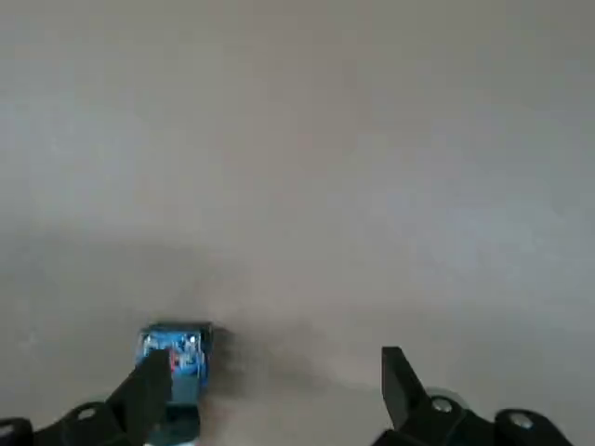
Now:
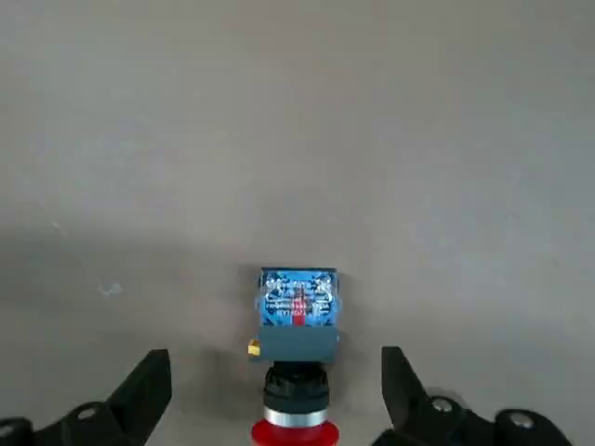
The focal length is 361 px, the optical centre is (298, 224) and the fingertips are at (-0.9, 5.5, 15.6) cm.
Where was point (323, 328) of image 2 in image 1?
[187, 378]
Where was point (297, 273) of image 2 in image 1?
[168, 334]
